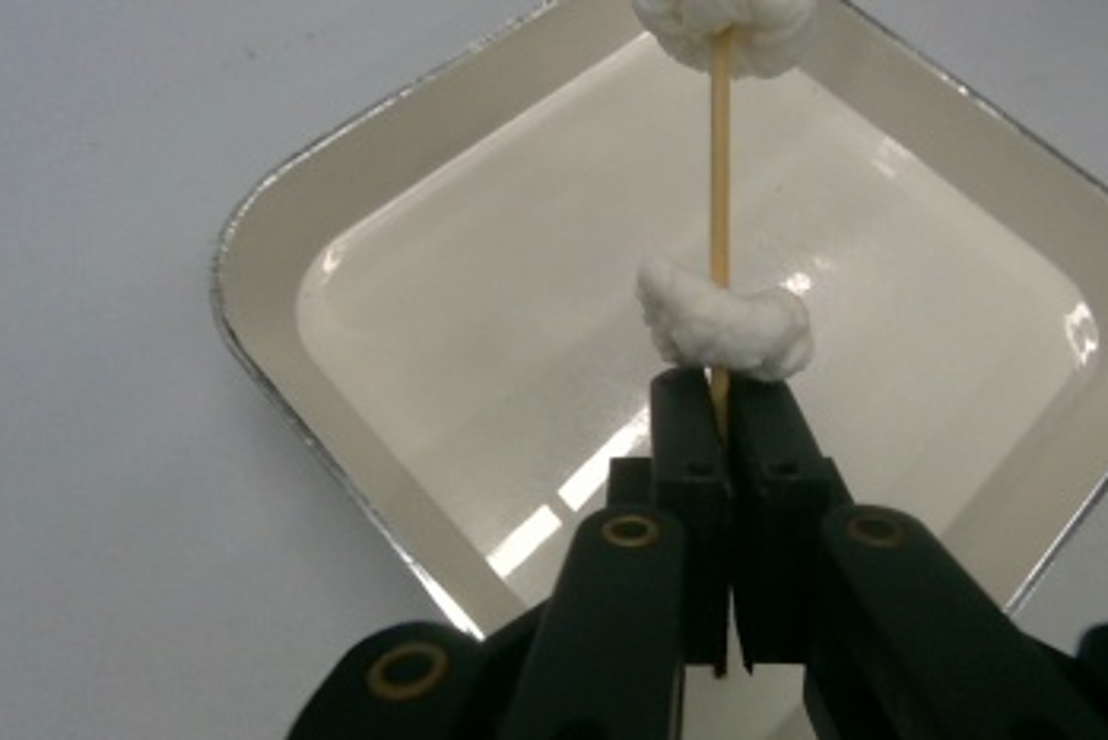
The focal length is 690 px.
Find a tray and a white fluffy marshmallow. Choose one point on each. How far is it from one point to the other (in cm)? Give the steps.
Tray: pixel (430, 312), depth ≈ 14.3 cm
White fluffy marshmallow: pixel (719, 328), depth ≈ 7.5 cm
Offset in the image plane ≈ 5.3 cm
Depth offset = 14.3 − 7.5 = 6.8 cm
Distance = √(offset in the image plane² + depth offset²) = √(5.3² + 6.8²) = 8.6 cm
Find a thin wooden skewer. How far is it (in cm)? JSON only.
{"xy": [722, 39], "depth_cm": 8.9}
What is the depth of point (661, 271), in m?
0.08
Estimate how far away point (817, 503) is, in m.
0.07
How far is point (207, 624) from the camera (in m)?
0.12
